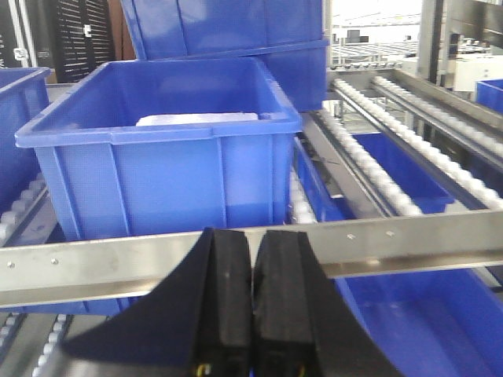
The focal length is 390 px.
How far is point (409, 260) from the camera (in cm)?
56.8
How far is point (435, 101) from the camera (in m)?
1.340
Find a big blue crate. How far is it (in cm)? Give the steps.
Location: (121, 178)
Edges: (37, 155), (293, 135)
Size in the image = sqrt((293 - 37)**2 + (155 - 135)**2) = 257 px
Physical size ~ 32.1 cm
Distance = focal length * physical size / size in the image = 390 * 32.1 / 257 = 48.7 cm
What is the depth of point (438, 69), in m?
1.447
